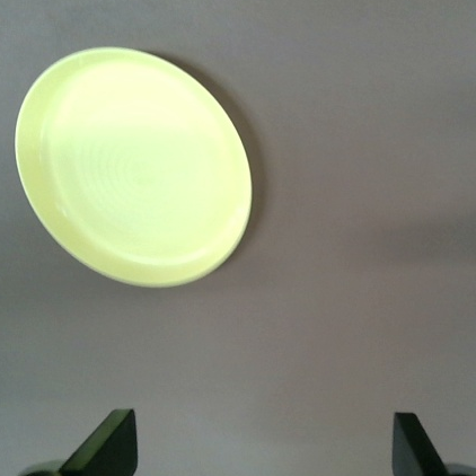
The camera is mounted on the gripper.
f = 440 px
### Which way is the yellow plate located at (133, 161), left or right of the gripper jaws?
left

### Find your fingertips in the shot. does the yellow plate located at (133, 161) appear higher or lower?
higher

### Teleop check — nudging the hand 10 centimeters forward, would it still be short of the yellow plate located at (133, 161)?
yes

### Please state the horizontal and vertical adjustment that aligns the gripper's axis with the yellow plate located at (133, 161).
11.8 centimeters to the left, 11.9 centimeters up

